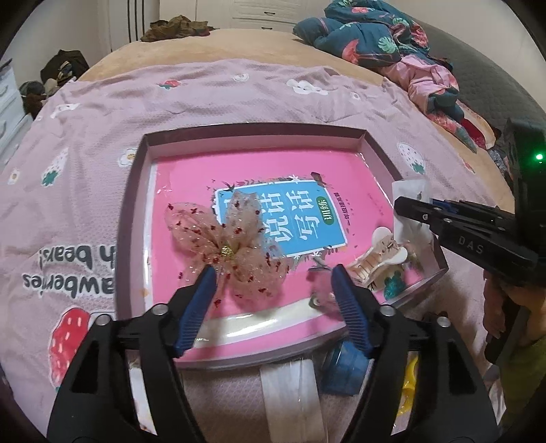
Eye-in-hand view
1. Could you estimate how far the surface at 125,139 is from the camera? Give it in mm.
224 mm
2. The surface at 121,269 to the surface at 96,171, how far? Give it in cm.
15.8 cm
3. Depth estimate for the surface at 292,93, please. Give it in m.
0.352 m
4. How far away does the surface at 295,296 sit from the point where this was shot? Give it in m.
0.167 m
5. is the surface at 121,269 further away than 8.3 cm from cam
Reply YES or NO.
YES
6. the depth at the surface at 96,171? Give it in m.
0.188 m
